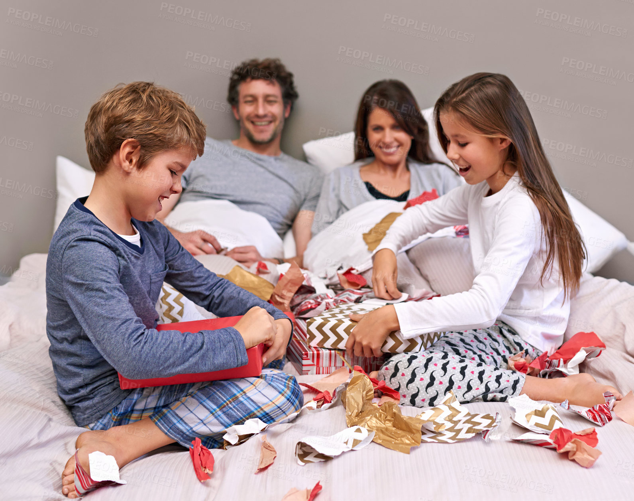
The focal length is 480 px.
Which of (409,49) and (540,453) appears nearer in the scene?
(540,453)

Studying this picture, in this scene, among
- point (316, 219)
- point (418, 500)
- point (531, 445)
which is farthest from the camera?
point (316, 219)

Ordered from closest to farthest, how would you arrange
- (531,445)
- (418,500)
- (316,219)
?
(418,500) → (531,445) → (316,219)

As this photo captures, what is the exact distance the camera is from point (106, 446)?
2.43 ft

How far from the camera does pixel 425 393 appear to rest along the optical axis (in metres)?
0.91

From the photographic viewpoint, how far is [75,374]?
2.72ft

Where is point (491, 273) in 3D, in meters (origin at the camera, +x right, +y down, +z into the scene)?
(0.35, 0.05, 0.98)

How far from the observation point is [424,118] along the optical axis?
1845 millimetres

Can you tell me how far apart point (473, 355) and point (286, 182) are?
1111 mm

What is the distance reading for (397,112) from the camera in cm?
174

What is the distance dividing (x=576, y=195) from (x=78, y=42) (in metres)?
2.03

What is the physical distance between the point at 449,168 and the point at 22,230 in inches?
63.9

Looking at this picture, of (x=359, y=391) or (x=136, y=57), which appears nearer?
(x=359, y=391)

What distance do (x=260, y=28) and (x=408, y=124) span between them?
77 centimetres

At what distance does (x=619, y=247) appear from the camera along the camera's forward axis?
1.52 m

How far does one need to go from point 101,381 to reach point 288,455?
36cm

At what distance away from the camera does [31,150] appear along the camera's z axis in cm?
185

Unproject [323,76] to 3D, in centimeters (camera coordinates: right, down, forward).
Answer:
(3, -73, 202)

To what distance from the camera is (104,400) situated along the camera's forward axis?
33.0 inches

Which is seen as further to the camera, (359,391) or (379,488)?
(359,391)

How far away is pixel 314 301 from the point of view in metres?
1.20

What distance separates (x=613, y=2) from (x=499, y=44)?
15.0 inches

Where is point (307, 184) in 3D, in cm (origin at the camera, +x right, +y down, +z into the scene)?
(-4, -26, 192)
